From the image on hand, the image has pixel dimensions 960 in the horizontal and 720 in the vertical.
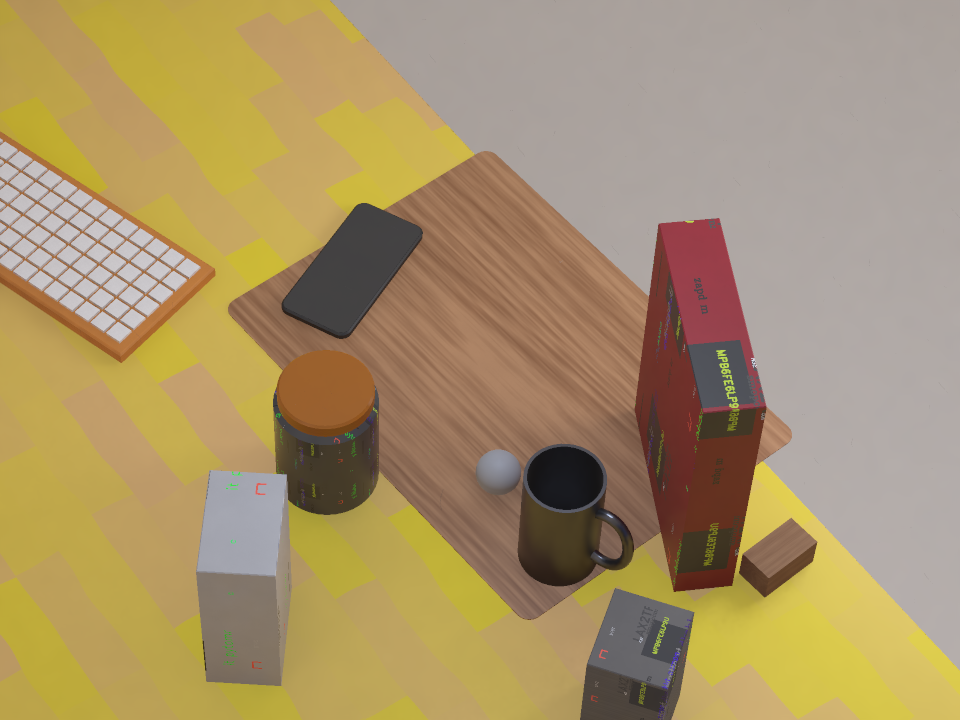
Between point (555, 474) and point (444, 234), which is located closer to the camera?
point (555, 474)

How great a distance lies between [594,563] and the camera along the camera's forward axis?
237.4 cm

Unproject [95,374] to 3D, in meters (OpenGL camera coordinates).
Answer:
(-0.346, -0.013, -2.491)

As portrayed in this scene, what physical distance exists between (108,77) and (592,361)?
0.575m

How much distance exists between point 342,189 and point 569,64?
0.985 metres

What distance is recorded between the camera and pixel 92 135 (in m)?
2.662

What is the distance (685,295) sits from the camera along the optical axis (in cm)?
223.0

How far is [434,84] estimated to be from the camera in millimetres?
3532

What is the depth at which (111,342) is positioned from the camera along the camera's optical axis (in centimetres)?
249.6

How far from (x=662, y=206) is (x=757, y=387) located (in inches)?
49.68

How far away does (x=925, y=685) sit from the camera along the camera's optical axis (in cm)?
232.3

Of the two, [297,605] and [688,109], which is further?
[688,109]

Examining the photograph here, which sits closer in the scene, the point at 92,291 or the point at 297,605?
the point at 297,605

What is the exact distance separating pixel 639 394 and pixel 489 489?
16.3 centimetres

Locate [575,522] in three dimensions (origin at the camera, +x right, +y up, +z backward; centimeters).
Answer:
(7.9, -13.5, -229.3)

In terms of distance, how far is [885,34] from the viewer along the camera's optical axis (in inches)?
142.09

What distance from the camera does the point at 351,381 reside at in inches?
91.77
